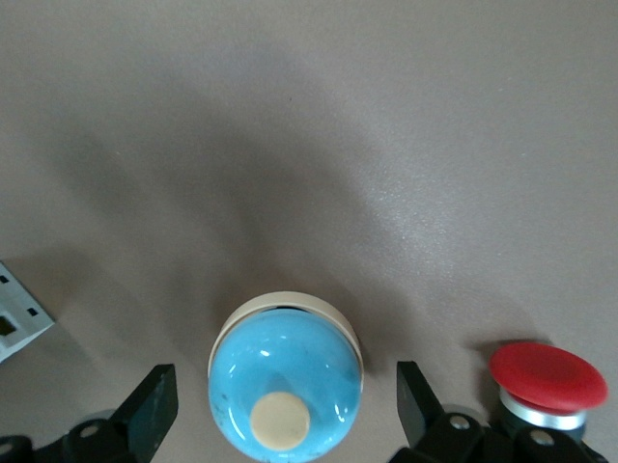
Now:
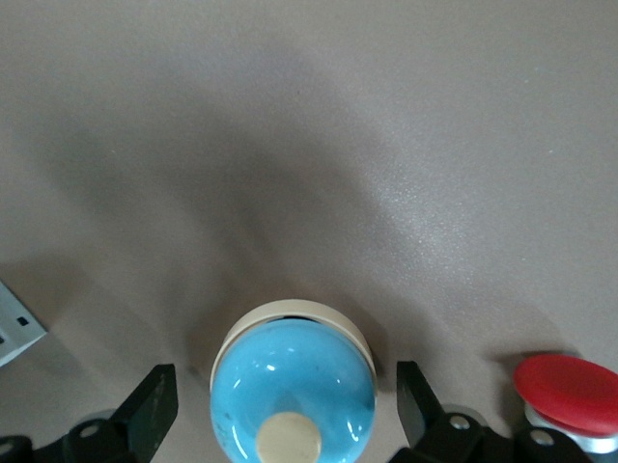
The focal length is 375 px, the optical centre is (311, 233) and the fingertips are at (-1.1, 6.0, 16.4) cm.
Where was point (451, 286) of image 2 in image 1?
[432, 279]
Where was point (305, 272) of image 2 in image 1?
[297, 266]
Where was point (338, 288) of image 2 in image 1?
[327, 281]
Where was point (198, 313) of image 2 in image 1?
[197, 304]
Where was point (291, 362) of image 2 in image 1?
[282, 348]
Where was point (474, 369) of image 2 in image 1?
[454, 357]
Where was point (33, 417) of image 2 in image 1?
[41, 402]
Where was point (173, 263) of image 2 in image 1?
[173, 258]
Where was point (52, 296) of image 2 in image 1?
[60, 289]
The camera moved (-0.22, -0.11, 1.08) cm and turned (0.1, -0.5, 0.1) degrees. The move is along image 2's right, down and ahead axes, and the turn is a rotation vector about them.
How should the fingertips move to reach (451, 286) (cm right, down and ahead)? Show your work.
Match in image 1: (432, 279)
Lens distortion: small
Without the rotation = (432, 279) rotated by (-0.1, 0.5, -0.1) degrees = (436, 280)
Disparity in x = 436 - 451 = -15 px
Pixels from centre = 436 - 311 = 125 px
Depth = (focal length * move right - pixels from centre * move ahead) / disparity = (375 * (-0.22) - 125 * 1.08) / (-15) = (-82.5 - 135) / (-15) = -217.5 / (-15) = 14.5 cm
Right of the camera = (x - centre x) * depth / focal length = (451 - 311) * 14.5 / 375 = 5.4 cm
Down from the camera = (y - centre y) * depth / focal length = (286 - 233) * 14.5 / 375 = 2.0 cm
From the fingertips = (right, down, depth) - fingertips = (5.4, 2.0, 14.5) - (-1.1, 6.0, 16.4) = (6.5, -4.0, -1.9) cm
Is that point where the fingertips would close? no
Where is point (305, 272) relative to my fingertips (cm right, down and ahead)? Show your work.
Match in image 1: (297, 266)
Lens distortion: small
Without the rotation = (297, 266) rotated by (-0.1, 0.5, -0.1) degrees = (300, 267)
Disparity in x = 300 - 305 = -5 px, too small to triangulate
Depth ~ 14.4 cm
Right of the camera = (x - centre x) * depth / focal length = (305 - 311) * 14.4 / 375 = -0.2 cm
Down from the camera = (y - centre y) * depth / focal length = (272 - 233) * 14.4 / 375 = 1.5 cm
From the fingertips = (right, down, depth) - fingertips = (-0.2, 1.5, 14.4) - (-1.1, 6.0, 16.4) = (0.9, -4.5, -2.0) cm
Is that point where the fingertips would close? no
